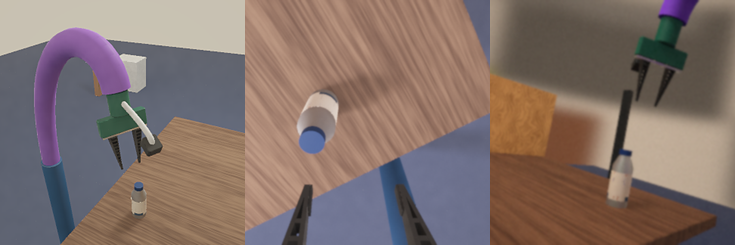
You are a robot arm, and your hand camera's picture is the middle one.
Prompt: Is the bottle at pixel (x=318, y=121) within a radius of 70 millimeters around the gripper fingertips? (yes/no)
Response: No

